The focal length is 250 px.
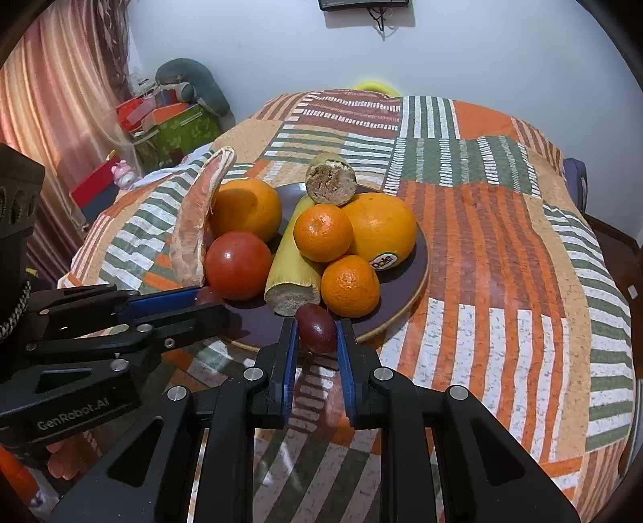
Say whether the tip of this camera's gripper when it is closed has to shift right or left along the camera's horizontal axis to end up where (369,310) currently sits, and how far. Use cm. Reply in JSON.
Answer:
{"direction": "right", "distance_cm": 3.1}

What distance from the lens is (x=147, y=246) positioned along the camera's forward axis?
234mm

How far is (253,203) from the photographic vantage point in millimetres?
179

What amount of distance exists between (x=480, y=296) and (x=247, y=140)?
1.357ft

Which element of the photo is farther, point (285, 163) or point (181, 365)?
point (285, 163)

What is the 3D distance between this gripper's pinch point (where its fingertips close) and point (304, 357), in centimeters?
2.5

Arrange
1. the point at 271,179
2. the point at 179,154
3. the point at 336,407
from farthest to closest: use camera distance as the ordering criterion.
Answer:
the point at 179,154 > the point at 271,179 > the point at 336,407

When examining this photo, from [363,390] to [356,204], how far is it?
121 millimetres

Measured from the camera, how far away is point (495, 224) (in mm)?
194

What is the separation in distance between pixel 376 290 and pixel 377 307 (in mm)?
15

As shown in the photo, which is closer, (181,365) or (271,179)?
(181,365)

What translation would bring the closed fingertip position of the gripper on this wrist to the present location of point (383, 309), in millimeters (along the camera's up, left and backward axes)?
(11, -41, -14)

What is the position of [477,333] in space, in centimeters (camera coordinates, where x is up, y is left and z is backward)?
(-4.4, -10.7, -13.3)

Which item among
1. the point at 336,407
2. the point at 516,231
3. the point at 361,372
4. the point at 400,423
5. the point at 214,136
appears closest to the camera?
the point at 400,423

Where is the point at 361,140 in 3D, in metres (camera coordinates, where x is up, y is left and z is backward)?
(0.202, -0.076, -0.357)

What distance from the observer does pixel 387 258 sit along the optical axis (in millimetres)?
150

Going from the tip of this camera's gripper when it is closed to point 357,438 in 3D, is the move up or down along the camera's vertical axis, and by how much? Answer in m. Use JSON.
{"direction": "down", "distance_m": 0.059}

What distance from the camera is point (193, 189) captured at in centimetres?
15.6

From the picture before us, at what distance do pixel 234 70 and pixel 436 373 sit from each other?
1607 mm

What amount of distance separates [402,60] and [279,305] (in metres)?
1.22

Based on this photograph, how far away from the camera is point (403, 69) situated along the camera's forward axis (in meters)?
0.81

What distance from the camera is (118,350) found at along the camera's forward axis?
0.07 m

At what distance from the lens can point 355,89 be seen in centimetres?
95.7

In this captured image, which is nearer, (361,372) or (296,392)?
(361,372)

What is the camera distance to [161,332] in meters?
0.09

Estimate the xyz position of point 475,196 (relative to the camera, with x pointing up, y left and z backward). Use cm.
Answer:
(7.9, -18.3, -23.1)

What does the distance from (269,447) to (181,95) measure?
1.64 meters
